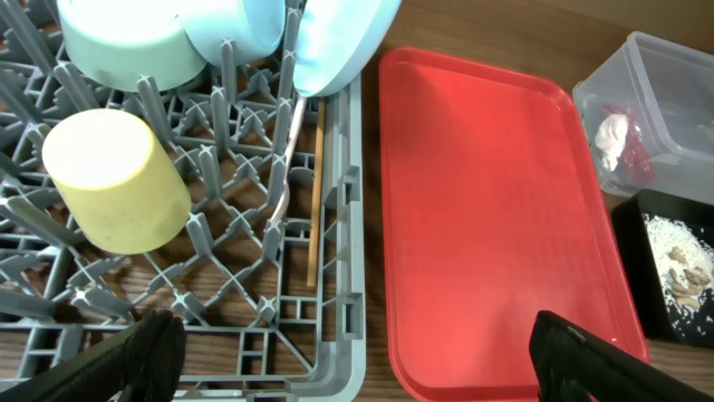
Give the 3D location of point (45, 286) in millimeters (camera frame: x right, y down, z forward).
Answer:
(-236, 63, 270)

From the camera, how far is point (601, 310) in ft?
1.338

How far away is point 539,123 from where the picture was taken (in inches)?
19.69

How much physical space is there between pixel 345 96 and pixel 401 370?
255 mm

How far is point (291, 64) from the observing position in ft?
1.030

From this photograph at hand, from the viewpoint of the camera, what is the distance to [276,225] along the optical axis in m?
0.259

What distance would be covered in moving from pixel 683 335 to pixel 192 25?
617mm

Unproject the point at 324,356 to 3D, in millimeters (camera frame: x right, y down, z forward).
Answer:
(-27, 125, 293)

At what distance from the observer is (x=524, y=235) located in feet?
1.373

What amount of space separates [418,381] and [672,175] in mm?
423

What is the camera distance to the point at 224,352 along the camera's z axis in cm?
28.4

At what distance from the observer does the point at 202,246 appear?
27.8 centimetres

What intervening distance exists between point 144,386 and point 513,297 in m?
0.374

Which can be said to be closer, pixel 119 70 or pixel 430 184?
pixel 119 70

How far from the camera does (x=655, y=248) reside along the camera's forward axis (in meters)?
0.466

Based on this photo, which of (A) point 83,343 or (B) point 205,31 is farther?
(B) point 205,31

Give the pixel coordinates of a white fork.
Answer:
[295, 131]

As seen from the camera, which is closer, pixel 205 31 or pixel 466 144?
pixel 205 31
